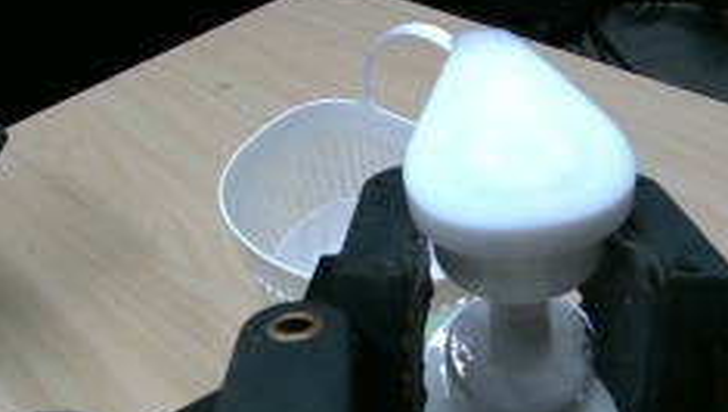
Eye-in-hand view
What distance separates the basket at <289, 171> from the camera?
(1) 39.3 centimetres
(2) 24.6 centimetres
(3) 62.9 centimetres
Answer: (1)
Could you estimate how far the point at <655, 162> is from the camera?
(1) 45.5 centimetres
(2) 24.3 centimetres
Answer: (1)
Depth estimate for the point at <679, 32>, please.
(1) 349.5 centimetres
(2) 687.6 centimetres
(3) 177.6 centimetres
Answer: (3)
Does the point at <543, 13> or the point at <193, 308> sit farther from the camera?
(1) the point at <193, 308>
(2) the point at <543, 13>
Answer: (2)
In terms of distance from the camera, does the point at <571, 193> exceed the point at <218, 345>?
(1) No
(2) Yes
Answer: (1)
